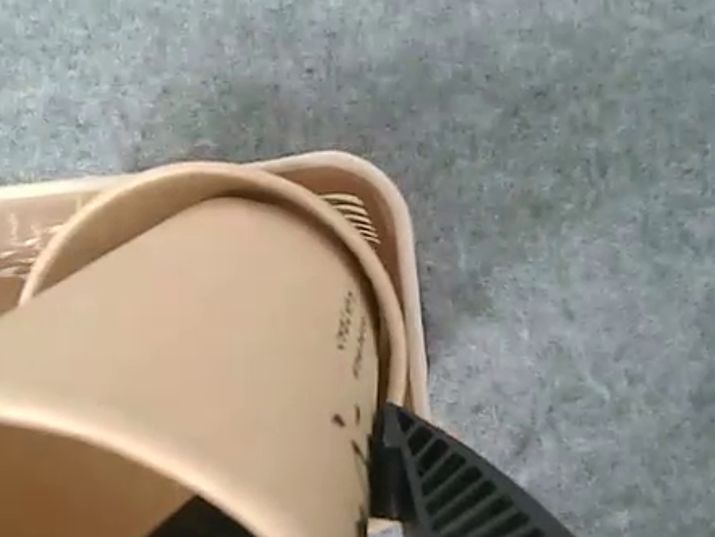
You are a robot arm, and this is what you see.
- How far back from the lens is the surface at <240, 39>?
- 31.9 cm.
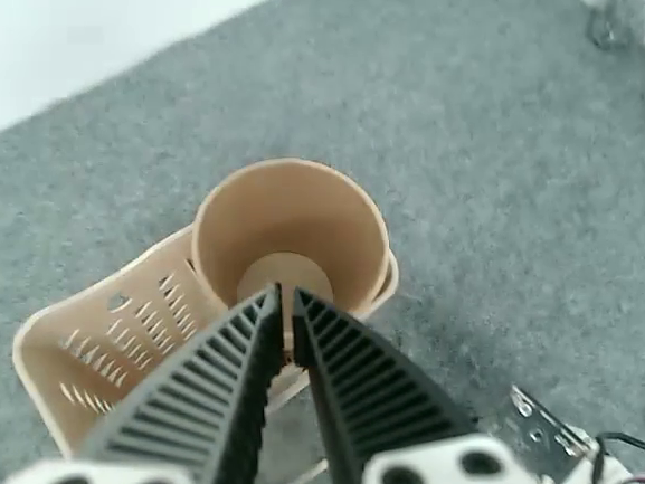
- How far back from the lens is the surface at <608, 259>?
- 44.1 cm.
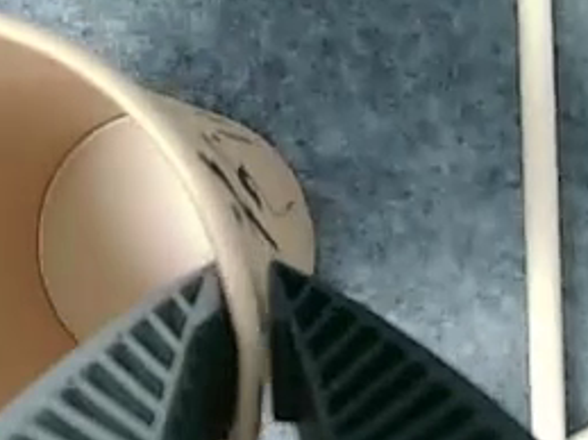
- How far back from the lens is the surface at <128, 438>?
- 9.8 cm.
